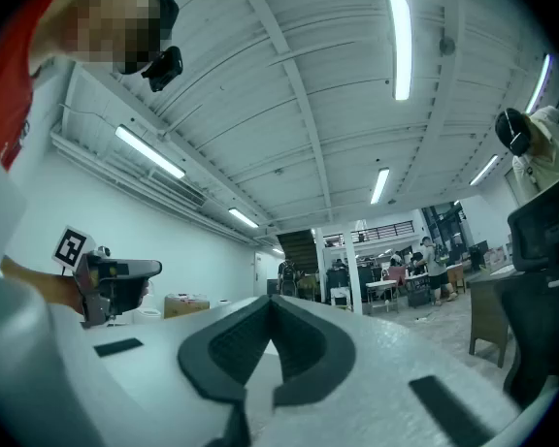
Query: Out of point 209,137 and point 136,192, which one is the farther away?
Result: Point 136,192.
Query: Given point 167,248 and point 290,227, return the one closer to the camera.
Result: Point 167,248.
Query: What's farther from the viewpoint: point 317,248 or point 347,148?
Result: Point 317,248.
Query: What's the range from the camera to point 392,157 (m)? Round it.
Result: 2.2 metres.
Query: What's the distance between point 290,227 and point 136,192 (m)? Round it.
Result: 4.3 metres.
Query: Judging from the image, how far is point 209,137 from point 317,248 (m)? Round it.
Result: 4.3 metres.
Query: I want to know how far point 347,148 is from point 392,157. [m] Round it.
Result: 1.0 metres.
